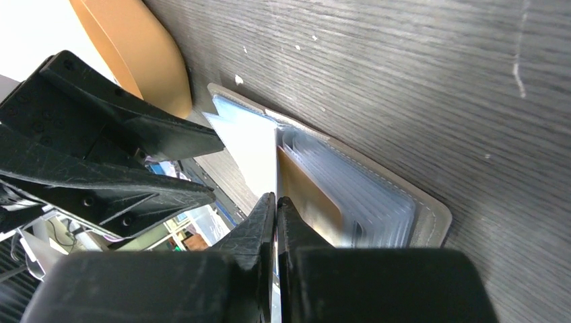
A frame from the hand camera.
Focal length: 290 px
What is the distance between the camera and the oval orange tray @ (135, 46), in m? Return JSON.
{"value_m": 0.21}

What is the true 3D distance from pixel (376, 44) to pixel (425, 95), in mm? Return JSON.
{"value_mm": 22}

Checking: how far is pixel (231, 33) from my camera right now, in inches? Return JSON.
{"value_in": 6}

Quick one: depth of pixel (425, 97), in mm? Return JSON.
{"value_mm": 84}

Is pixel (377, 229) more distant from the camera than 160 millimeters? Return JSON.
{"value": false}

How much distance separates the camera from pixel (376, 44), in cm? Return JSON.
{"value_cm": 9}

